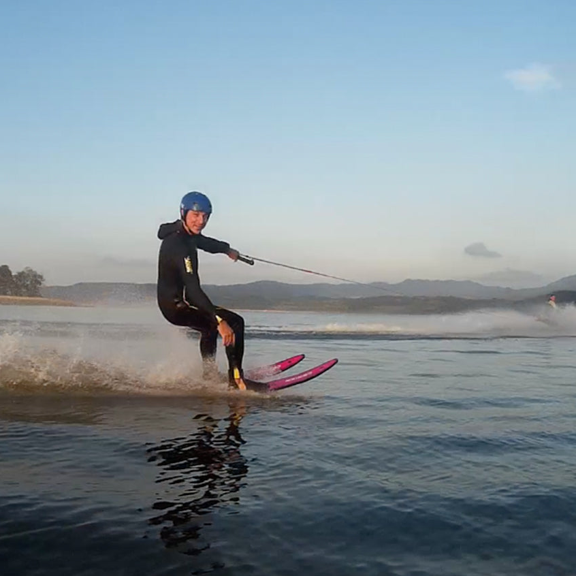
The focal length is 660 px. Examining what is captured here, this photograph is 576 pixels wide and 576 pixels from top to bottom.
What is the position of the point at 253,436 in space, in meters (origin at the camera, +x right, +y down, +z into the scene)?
(-0.39, 1.68, 7.44)

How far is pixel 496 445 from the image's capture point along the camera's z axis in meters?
7.23

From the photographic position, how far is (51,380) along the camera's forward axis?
10825 millimetres

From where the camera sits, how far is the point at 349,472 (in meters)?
5.93

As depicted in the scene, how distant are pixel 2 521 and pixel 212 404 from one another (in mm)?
5471

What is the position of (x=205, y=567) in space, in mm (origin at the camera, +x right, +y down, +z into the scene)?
(-462, 1578, 3757)

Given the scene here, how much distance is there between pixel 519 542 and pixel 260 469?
95.9 inches

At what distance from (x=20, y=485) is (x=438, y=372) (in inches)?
444

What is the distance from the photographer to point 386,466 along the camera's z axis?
244 inches

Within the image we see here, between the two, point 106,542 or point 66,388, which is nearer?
point 106,542

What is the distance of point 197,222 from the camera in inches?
428

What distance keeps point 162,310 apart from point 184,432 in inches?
147

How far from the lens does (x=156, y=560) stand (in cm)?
383

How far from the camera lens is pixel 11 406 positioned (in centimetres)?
905

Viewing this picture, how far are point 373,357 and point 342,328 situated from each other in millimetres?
16118

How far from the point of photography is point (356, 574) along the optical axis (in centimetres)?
374

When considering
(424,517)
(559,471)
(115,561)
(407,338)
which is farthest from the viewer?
(407,338)

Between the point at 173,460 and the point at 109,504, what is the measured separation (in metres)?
1.41

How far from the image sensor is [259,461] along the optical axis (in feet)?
20.5

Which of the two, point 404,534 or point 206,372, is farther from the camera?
point 206,372

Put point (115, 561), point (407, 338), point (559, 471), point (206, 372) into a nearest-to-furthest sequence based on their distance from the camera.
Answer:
point (115, 561) → point (559, 471) → point (206, 372) → point (407, 338)

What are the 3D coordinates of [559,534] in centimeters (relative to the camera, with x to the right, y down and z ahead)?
(187, 170, 450)

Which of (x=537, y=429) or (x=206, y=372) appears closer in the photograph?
(x=537, y=429)
